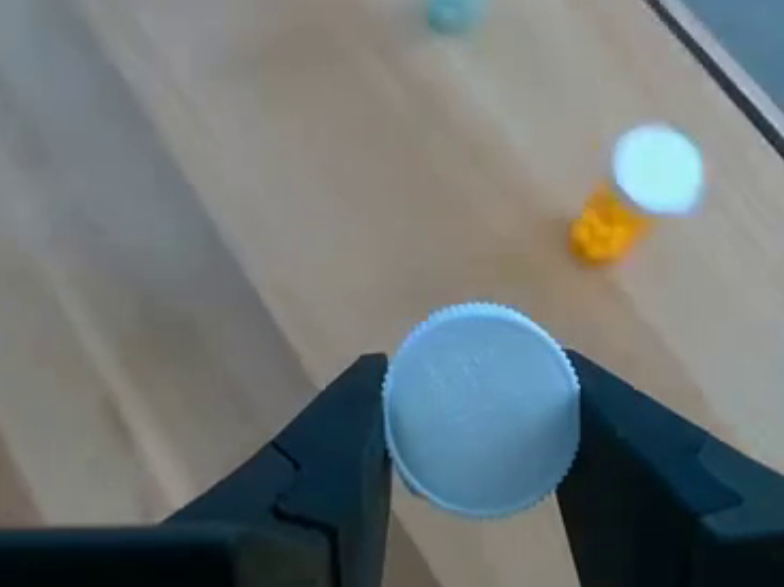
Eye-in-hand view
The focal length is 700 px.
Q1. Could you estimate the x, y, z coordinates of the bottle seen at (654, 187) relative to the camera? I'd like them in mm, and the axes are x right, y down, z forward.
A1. 69, -21, 195

